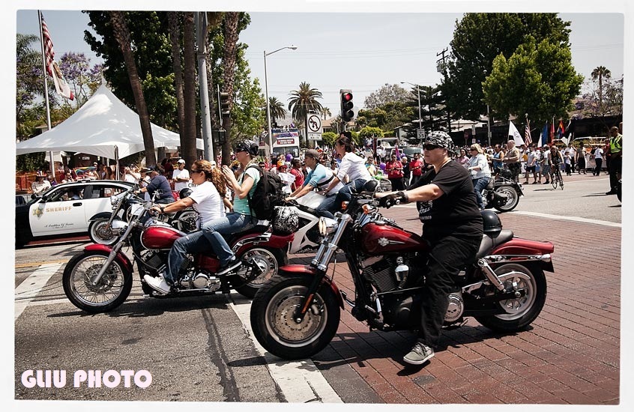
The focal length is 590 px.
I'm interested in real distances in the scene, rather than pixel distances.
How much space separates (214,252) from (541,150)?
21.0 metres

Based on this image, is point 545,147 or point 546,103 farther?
point 546,103

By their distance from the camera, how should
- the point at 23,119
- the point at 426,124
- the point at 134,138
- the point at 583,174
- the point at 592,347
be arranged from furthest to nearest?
the point at 426,124
the point at 583,174
the point at 23,119
the point at 134,138
the point at 592,347

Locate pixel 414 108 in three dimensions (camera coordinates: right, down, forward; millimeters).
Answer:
(11579, -11490, 69375)

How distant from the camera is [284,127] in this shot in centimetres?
4266

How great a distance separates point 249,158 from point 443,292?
3688 mm

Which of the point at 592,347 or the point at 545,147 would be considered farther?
the point at 545,147

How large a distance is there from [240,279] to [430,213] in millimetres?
2853

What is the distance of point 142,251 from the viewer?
6.88m

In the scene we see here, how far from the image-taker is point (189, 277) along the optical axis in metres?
6.70

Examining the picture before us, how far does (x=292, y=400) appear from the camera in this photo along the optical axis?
418 centimetres

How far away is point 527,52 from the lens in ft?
116

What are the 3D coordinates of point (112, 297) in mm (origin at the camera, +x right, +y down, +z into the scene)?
(-2365, 1054, 6785)

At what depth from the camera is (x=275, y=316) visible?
4.71 m

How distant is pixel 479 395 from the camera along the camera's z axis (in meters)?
4.06

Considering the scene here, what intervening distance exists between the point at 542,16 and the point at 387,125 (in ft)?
240

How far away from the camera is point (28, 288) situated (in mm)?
8289

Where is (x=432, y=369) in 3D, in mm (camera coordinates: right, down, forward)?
(893, 1271, 4547)

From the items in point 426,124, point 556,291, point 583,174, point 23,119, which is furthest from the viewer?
point 426,124

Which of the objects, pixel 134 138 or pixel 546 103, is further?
pixel 546 103

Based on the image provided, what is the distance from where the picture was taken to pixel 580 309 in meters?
5.79

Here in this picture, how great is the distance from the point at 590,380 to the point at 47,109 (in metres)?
16.4

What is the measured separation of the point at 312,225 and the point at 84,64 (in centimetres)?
1293
